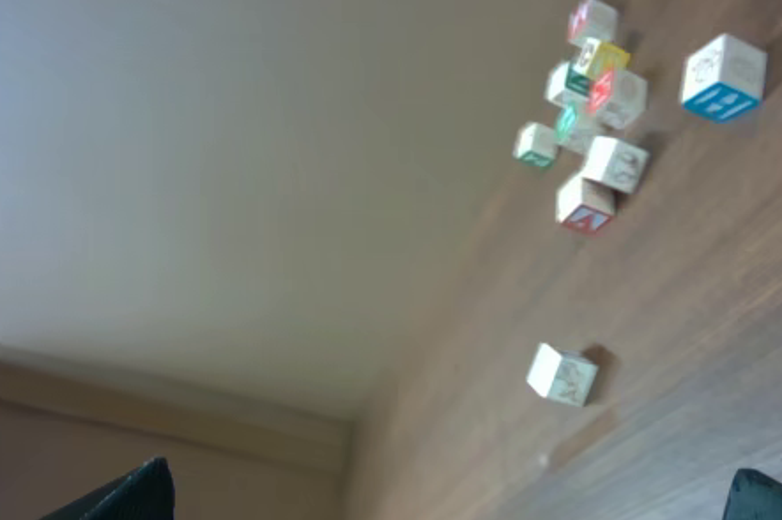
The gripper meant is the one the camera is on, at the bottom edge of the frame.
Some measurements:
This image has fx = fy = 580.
the cream picture cube near (x=563, y=374) left/right of gripper: right
